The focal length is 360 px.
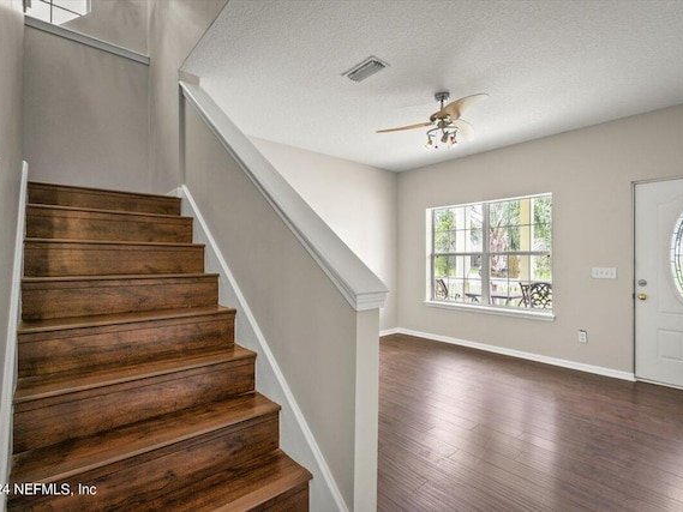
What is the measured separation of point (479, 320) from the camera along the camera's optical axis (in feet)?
15.7

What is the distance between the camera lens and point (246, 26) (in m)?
2.31

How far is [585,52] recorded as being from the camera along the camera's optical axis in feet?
7.98

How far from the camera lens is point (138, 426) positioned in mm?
1429

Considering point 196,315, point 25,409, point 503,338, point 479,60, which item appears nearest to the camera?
point 25,409

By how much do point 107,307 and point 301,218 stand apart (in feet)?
3.57

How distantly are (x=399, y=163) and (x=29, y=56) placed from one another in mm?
4200

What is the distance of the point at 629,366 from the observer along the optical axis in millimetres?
3540

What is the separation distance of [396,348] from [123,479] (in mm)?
3927

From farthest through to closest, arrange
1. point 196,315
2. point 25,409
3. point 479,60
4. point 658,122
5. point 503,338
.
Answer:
point 503,338
point 658,122
point 479,60
point 196,315
point 25,409

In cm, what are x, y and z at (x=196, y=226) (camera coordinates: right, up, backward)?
(-102, 21, -254)

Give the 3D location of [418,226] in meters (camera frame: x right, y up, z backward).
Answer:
(1.22, 0.47, -5.62)

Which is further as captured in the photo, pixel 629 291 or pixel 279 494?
pixel 629 291

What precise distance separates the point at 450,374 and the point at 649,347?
1941mm

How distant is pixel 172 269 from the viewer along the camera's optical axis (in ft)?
7.24

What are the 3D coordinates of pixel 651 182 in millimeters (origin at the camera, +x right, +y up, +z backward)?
(3061, 722, -3455)

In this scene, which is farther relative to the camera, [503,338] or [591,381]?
[503,338]

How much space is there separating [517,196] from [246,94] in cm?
335

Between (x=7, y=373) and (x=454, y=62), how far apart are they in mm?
3019

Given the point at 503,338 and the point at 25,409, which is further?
the point at 503,338

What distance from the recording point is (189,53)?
264 centimetres

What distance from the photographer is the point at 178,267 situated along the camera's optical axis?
7.34ft

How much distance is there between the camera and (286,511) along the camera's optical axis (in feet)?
4.48
